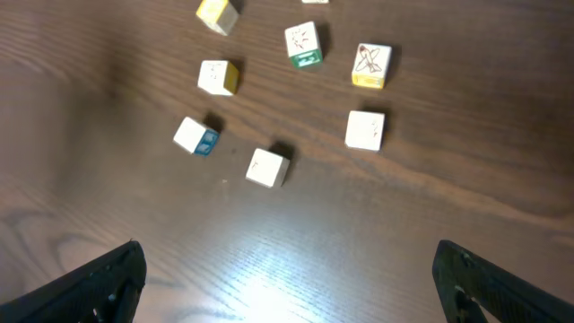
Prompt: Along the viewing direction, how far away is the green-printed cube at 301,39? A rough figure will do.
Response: The camera is 29 centimetres from the green-printed cube at 301,39.

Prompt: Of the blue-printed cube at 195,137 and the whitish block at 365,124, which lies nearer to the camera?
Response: That's the whitish block.

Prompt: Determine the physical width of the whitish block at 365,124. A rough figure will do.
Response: It's about 3 centimetres across.

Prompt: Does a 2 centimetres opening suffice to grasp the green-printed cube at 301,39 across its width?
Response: no

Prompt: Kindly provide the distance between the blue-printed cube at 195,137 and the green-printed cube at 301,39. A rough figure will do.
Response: My estimate is 15 centimetres.

